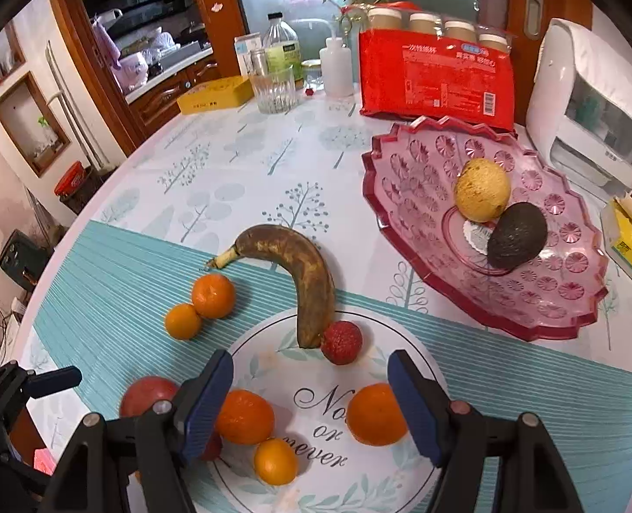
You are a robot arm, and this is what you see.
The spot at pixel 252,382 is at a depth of 20 cm.
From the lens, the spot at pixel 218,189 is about 33 cm away.
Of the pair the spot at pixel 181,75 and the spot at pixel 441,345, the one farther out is the spot at pixel 181,75.
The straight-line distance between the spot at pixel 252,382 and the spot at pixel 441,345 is 16 cm.
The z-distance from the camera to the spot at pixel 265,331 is 22 cm.
